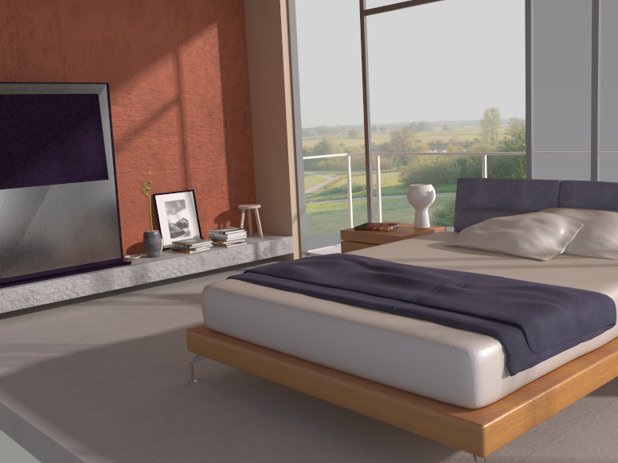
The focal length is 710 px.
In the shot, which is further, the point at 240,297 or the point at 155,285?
the point at 155,285

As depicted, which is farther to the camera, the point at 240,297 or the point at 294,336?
the point at 240,297

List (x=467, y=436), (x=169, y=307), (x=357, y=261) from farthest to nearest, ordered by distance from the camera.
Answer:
1. (x=169, y=307)
2. (x=357, y=261)
3. (x=467, y=436)

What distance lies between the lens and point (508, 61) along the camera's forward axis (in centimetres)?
2398

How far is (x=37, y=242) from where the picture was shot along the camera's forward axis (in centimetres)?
570

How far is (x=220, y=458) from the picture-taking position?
3.06 meters

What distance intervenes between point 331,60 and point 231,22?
55.2 ft

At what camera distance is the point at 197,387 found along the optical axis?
3914 millimetres

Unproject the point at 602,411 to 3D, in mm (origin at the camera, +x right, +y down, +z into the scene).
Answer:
(1387, 852, 3324)

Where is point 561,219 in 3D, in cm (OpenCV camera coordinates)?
(155, -7, 432)

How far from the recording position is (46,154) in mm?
5730

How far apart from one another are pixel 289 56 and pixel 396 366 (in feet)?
16.1

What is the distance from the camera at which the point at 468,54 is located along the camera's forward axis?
2388 cm

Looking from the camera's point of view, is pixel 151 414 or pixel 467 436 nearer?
pixel 467 436

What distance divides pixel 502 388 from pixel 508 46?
910 inches

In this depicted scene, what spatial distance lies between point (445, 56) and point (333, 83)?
3920 mm

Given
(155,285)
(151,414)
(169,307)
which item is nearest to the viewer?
(151,414)

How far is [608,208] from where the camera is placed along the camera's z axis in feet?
14.7

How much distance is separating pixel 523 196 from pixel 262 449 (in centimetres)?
277

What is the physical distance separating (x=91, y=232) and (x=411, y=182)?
759 inches

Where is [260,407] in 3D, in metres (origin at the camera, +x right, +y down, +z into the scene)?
(-0.25, 0.89, 3.59)

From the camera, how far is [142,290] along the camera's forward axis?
21.0ft

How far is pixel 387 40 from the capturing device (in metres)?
23.7
